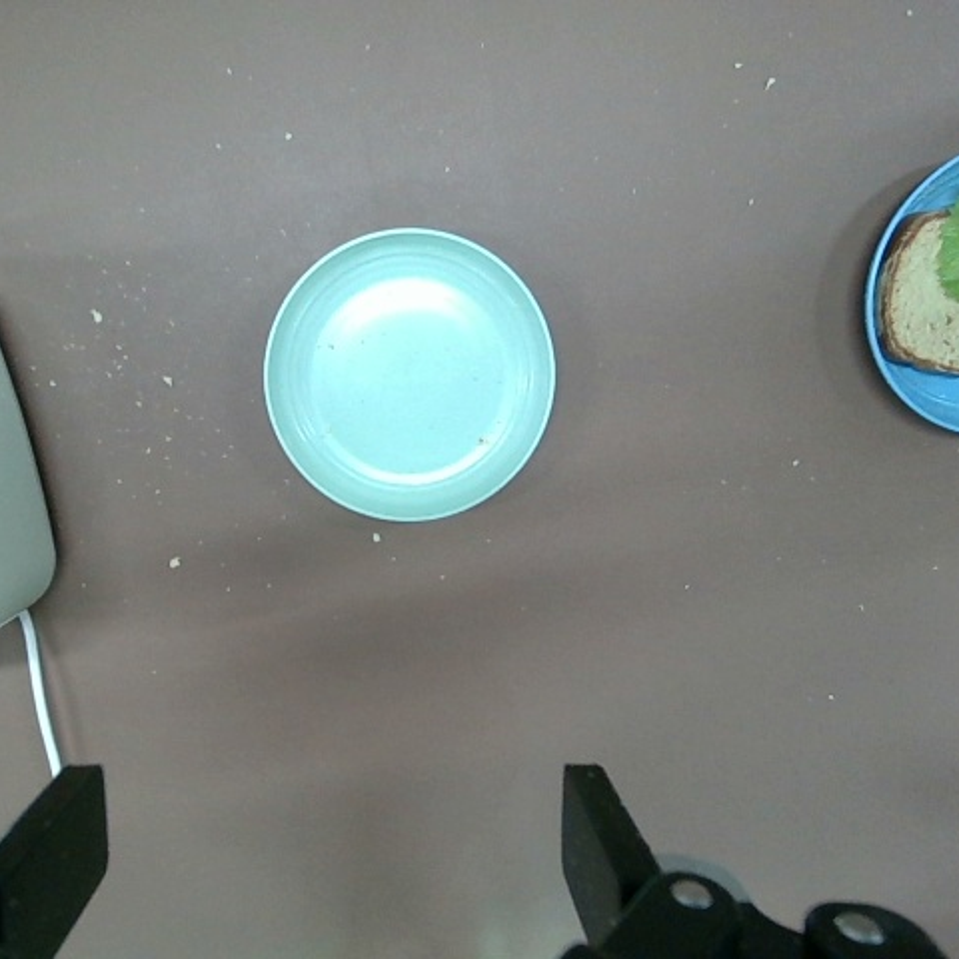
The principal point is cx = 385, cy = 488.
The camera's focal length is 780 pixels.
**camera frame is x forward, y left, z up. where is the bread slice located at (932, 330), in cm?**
(52.2, -37.1, 10.7)

